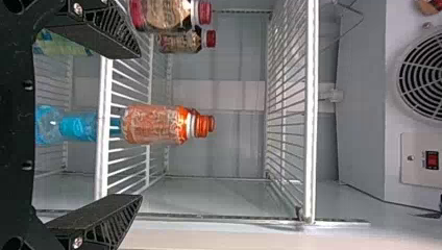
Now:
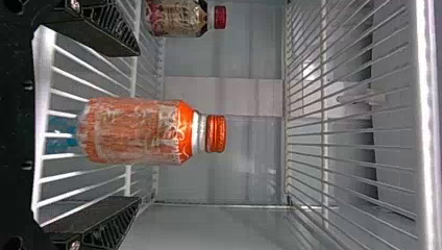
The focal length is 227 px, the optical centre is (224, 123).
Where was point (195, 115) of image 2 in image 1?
[188, 115]
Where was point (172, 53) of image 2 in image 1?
[178, 61]
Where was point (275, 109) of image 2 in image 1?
[258, 105]
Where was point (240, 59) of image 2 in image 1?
[231, 65]
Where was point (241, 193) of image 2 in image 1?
[232, 169]
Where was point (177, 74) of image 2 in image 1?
[182, 77]
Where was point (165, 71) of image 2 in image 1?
[172, 76]
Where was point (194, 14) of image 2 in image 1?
[191, 39]
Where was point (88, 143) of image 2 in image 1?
[127, 132]
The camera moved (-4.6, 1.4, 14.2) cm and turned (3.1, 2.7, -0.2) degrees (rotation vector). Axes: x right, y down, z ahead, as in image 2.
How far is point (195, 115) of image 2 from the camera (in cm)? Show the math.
Match in image 1: (188, 115)
Lens distortion: small
Corrected for the turn = (188, 115) rotated by (-3.1, -2.7, 0.2) degrees = (177, 127)
Disparity in x = 177 - 195 = -18 px
Pixels from centre = 177 - 224 = -47 px
Depth = (focal length * move right - pixels from centre * move ahead) / disparity = (227 * (-4.6) - (-47) * 14.2) / (-18) = (-1044.2 - (-667.4)) / (-18) = -376.8 / (-18) = 20.9 cm
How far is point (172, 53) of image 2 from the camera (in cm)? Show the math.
Match in image 1: (178, 61)
Lens distortion: small
Corrected for the turn = (178, 61) rotated by (-3.1, -2.7, 0.2) degrees = (168, 73)
Disparity in y = 73 - 53 = 20 px
Pixels from centre = 73 - 123 = -50 px
Depth = (focal length * move down - pixels from centre * move ahead) / disparity = (227 * 1.4 - (-50) * 14.2) / 20 = (317.8 - (-710)) / 20 = 1027.8 / 20 = 51.4 cm
